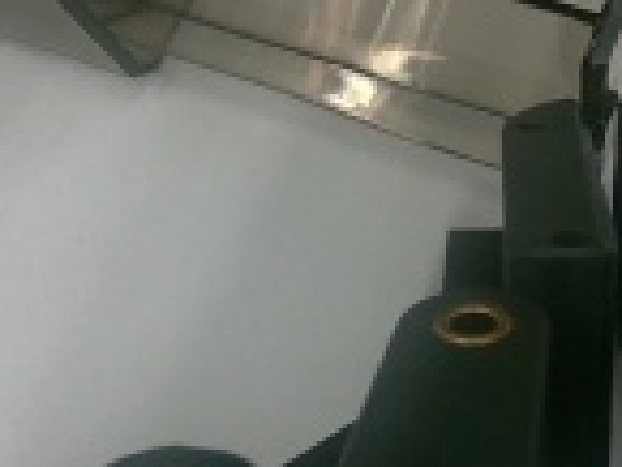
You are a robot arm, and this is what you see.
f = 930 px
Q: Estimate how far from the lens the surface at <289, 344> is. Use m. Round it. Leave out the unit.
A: 0.11
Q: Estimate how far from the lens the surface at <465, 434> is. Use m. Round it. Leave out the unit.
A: 0.06
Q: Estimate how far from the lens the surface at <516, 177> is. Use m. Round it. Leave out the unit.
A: 0.09
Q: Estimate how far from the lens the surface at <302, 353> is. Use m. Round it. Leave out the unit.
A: 0.11
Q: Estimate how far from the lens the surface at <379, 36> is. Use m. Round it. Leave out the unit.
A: 0.12
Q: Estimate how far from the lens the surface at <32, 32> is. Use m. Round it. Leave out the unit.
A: 0.13
